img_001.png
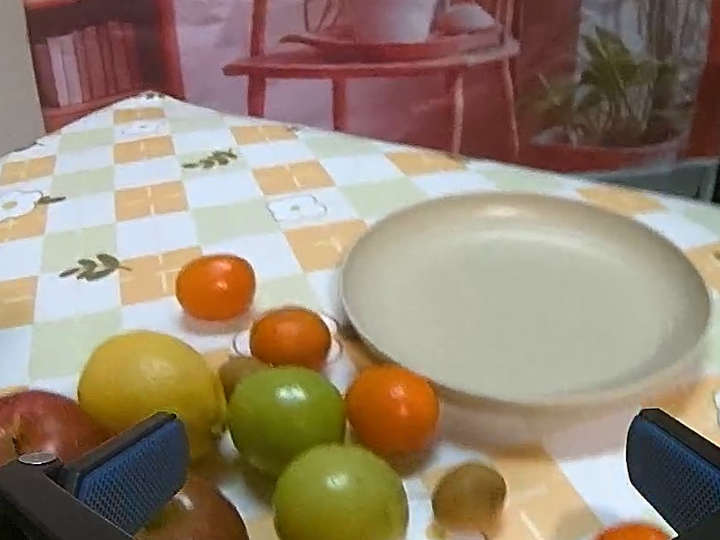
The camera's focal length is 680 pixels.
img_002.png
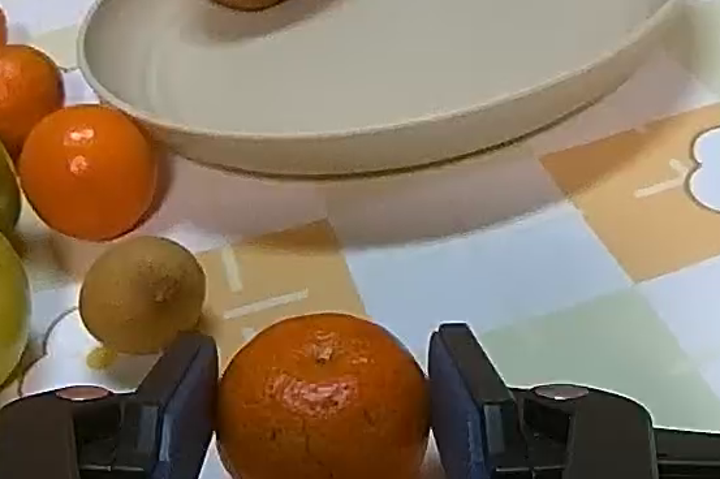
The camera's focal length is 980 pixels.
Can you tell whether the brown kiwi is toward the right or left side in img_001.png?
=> Right
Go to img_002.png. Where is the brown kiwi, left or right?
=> Left
